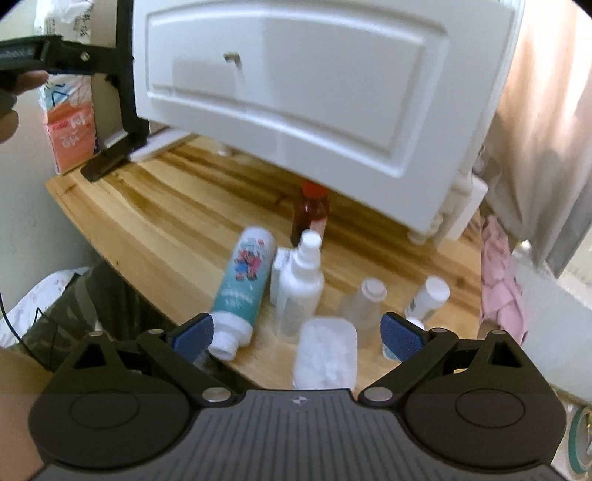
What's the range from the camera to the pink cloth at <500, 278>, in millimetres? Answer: Looks like 540 millimetres.
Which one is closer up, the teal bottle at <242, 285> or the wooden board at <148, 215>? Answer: That would be the teal bottle.
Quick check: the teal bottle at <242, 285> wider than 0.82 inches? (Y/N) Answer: Y.
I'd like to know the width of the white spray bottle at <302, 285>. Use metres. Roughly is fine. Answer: Best guess: 0.04 metres.
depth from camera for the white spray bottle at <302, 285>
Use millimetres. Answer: Somewhere near 219 millimetres.
